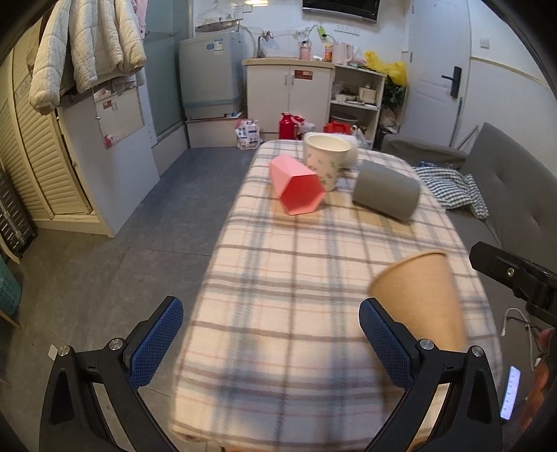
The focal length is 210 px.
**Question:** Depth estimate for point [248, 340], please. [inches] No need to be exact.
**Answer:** 7

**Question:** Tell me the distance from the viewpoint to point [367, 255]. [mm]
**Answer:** 252

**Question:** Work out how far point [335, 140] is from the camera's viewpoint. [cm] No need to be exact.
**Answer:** 33

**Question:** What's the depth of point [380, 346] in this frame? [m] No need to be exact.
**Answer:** 0.08

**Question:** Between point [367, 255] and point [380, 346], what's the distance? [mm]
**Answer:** 189

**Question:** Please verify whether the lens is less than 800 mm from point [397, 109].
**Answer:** No.

